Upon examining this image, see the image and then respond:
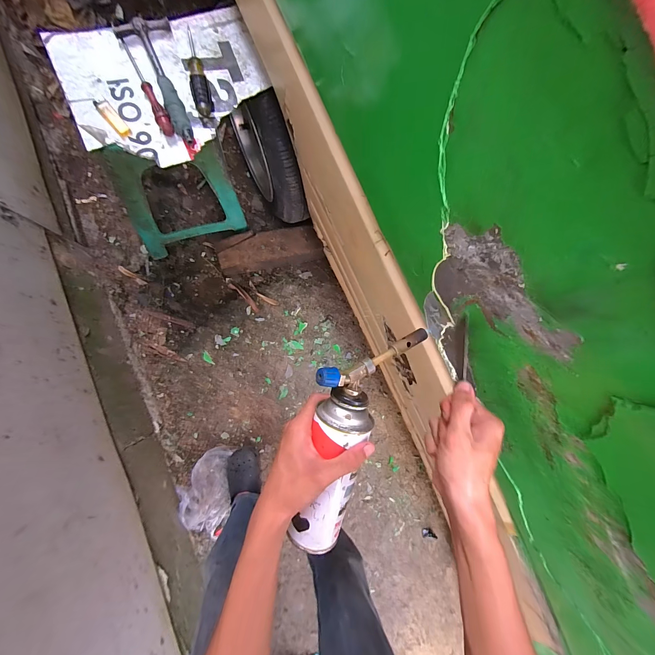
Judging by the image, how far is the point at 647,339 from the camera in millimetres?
190

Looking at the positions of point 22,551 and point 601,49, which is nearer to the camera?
point 601,49

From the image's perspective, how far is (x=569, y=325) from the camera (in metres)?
0.236

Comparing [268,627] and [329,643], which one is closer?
[268,627]

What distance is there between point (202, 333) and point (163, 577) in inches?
25.49

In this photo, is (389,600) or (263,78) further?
(389,600)

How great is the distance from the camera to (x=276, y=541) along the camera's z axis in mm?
290

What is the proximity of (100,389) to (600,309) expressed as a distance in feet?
3.064

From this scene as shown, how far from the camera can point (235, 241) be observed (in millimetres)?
981

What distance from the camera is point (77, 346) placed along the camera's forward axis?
70.3 centimetres

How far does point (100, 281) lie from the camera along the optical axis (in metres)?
0.924

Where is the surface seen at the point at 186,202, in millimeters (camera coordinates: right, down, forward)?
(-491, -436, 1035)

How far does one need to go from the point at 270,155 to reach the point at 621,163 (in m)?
0.711

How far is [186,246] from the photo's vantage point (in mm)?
1010

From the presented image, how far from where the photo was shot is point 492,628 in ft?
0.866

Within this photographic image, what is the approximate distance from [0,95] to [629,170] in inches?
47.91

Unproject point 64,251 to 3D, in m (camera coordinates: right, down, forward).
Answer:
(-0.703, -0.204, 0.795)

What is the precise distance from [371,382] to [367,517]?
0.464 meters

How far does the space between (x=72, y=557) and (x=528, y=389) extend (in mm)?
735

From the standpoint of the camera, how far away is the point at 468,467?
0.932ft

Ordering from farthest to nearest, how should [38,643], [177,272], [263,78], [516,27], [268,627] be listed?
[177,272] → [263,78] → [38,643] → [268,627] → [516,27]

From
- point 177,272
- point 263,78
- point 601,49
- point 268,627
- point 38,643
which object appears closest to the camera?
point 601,49

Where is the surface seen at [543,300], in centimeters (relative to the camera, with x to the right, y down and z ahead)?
(17.9, -2.3, 24.6)
